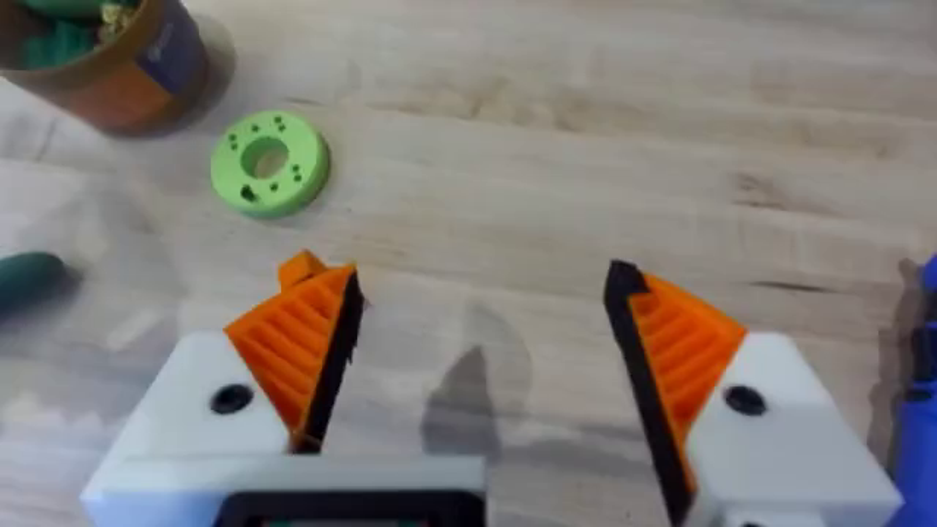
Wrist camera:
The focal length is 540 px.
open gripper how much for the green disc? Roughly is fine. Tell me briefly.
Answer:
4 in or so.
How far is the green disc from me, looking through this camera? Roughly is fine. Tell me briefly.
Answer:
Somewhere near 17 in.
How much distance separates the camera from the bucket? Roughly is fine. Tell me briefly.
Answer:
Close to 16 in.
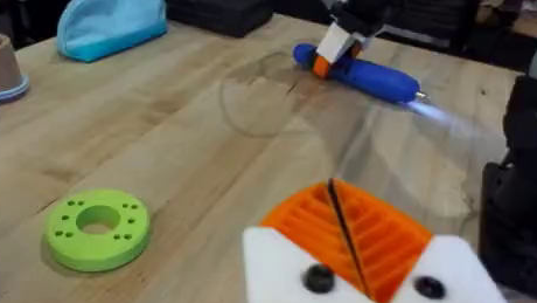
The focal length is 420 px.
How far is the green disc located at (86, 250) from me, looking through this camera? Roughly is fine. Tell me briefly.
Answer:
Somewhere near 14 in.
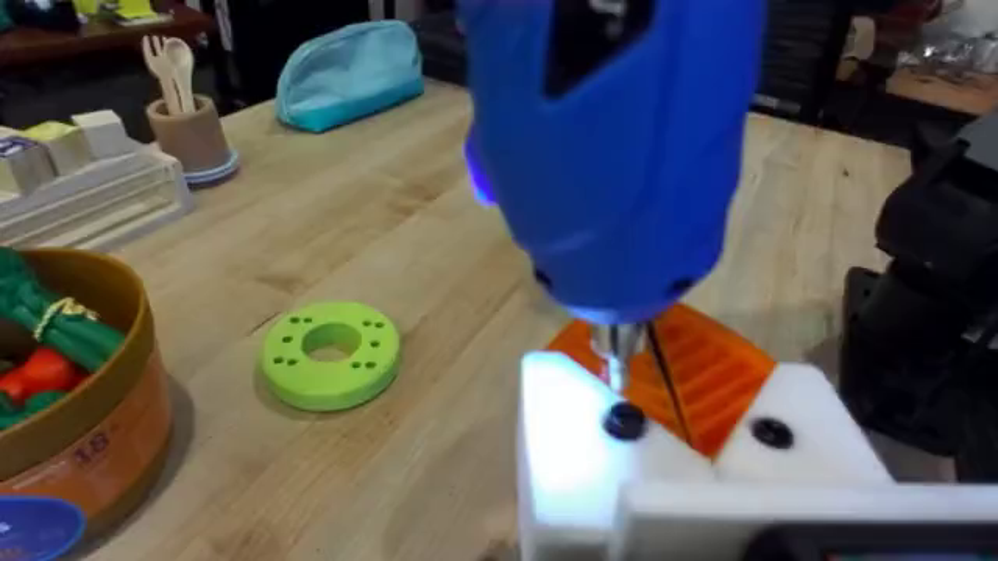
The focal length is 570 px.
How far is the green disc located at (317, 384) from me, looking through this camera? Roughly is fine. Tell me briefly.
Answer:
Somewhere near 14 in.
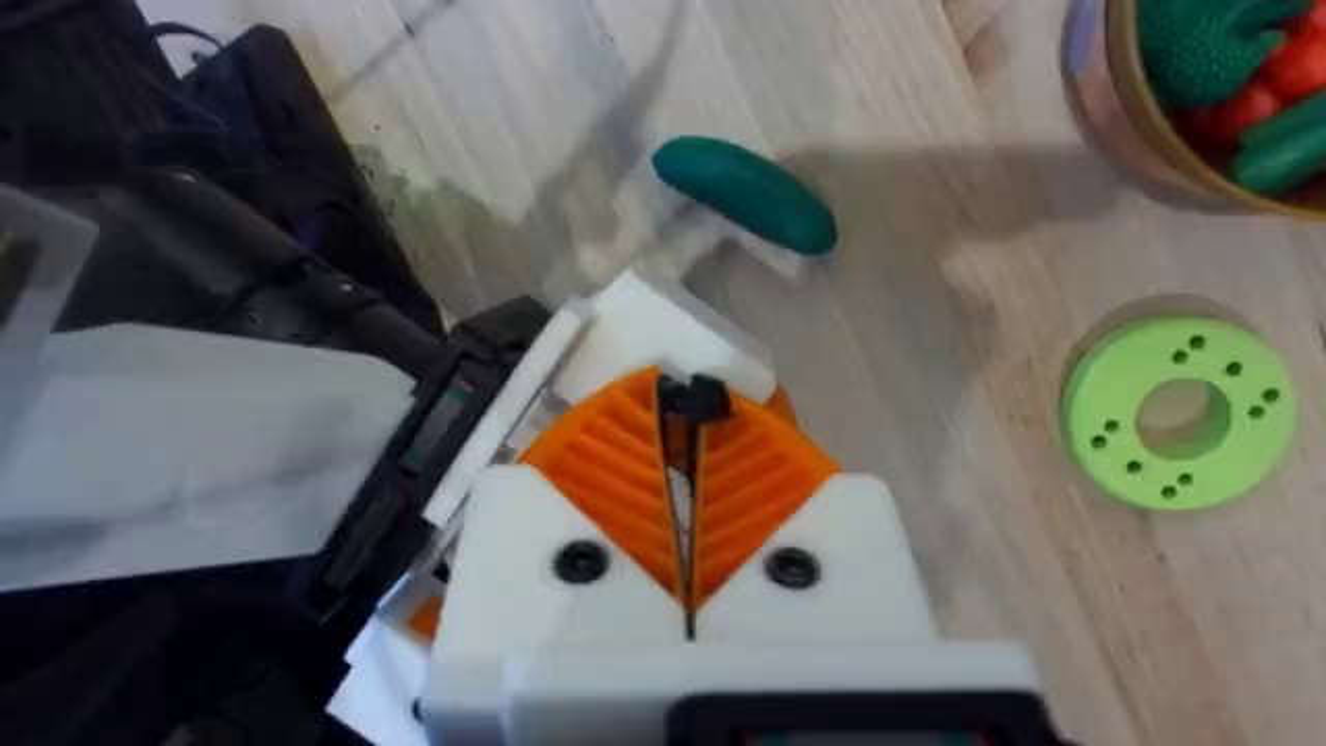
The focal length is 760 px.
How far is the cucumber located at (707, 166) from me, looking through this camera? Roughly is fine. Tell me briefly.
Answer:
Somewhere near 13 in.
